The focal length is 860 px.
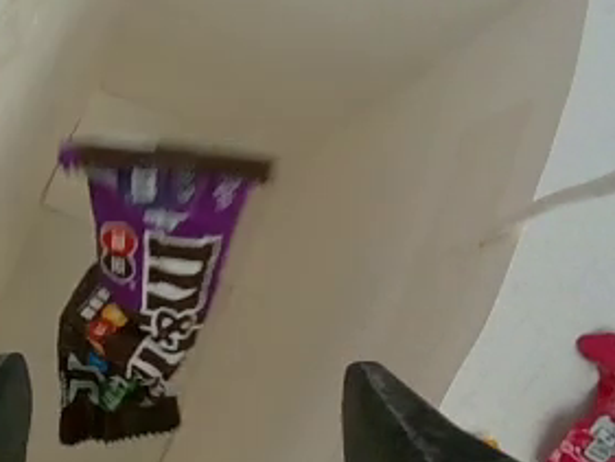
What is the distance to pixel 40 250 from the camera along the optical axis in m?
0.420

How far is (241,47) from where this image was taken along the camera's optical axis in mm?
327

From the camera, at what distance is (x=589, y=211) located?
52.4 centimetres

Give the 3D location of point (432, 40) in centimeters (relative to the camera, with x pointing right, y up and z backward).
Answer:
(3.7, 5.7, -26.7)

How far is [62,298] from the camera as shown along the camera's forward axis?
421 millimetres

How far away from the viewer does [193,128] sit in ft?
1.424

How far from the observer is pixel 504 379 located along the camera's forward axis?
0.493 metres

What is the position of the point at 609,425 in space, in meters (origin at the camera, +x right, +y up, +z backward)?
(0.165, -0.108, -0.486)

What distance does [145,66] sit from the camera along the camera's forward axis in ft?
1.269

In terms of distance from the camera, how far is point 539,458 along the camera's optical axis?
1.620 ft

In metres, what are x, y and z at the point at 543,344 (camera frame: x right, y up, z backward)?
(0.134, -0.066, -0.504)

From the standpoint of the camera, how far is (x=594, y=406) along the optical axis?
1.637 feet

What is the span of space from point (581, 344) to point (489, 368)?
58mm
